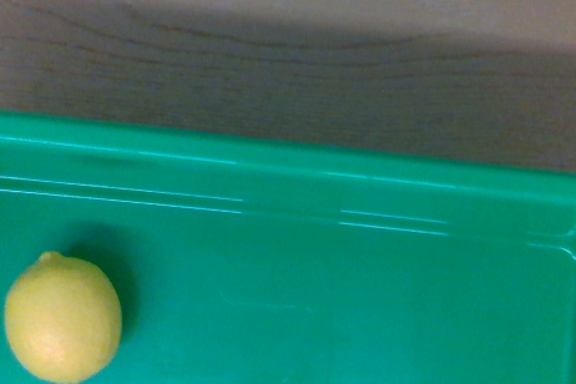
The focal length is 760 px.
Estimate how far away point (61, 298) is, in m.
0.358
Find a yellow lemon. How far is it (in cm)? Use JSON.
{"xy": [61, 303], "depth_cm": 35.7}
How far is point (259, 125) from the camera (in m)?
0.413
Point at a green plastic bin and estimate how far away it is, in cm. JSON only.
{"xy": [349, 322], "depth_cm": 41.3}
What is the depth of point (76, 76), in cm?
40.8
